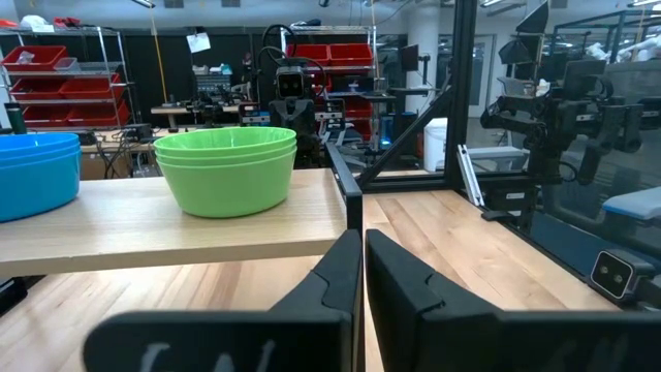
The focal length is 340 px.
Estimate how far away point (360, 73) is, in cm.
407.6
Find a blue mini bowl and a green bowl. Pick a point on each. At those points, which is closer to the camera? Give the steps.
Blue mini bowl: at (58, 153), depth ≈ 28.5 cm
Green bowl: at (221, 191), depth ≈ 24.9 cm
Comparison: 24.9 < 28.5
Closer to the camera: green bowl
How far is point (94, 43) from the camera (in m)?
4.123
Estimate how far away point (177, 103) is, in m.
4.134
